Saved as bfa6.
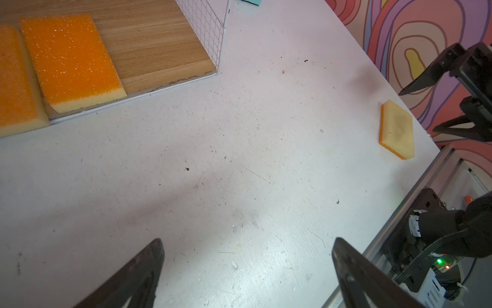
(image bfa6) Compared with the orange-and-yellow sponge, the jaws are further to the right in the image.
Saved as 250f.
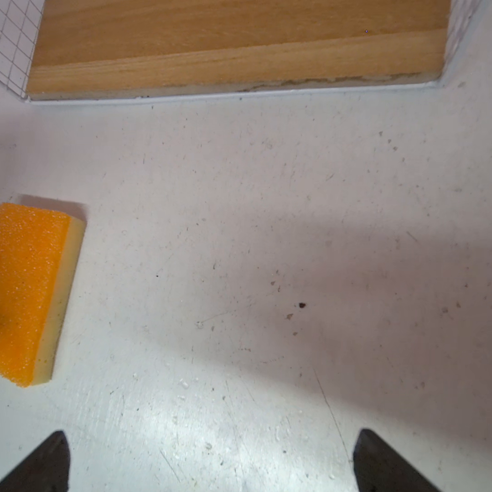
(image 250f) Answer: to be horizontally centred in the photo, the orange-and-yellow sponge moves right.
